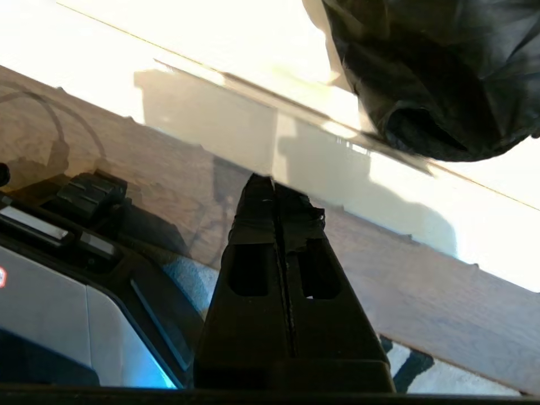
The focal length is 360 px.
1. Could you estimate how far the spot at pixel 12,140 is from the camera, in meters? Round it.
0.53 meters.
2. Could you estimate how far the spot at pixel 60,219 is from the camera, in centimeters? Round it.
37 centimeters.
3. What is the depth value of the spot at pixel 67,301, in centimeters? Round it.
32 centimeters.
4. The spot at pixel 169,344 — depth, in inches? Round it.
14 inches.
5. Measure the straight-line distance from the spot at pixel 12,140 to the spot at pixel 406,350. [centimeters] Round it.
72 centimeters.
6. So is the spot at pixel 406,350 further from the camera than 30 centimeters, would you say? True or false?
True.
